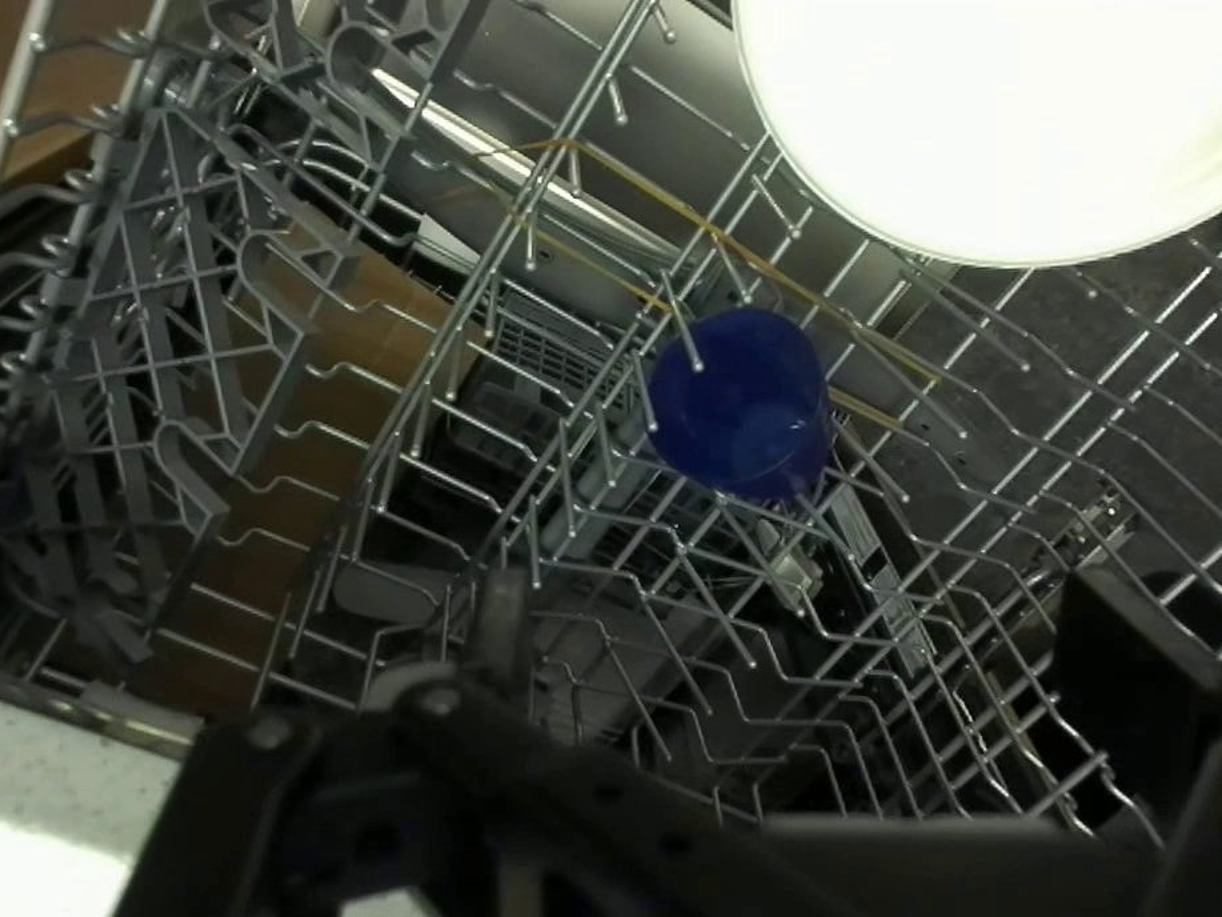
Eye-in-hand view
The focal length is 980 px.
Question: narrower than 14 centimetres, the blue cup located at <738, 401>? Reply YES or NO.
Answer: YES

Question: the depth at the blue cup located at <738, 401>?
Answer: approx. 41.1 centimetres

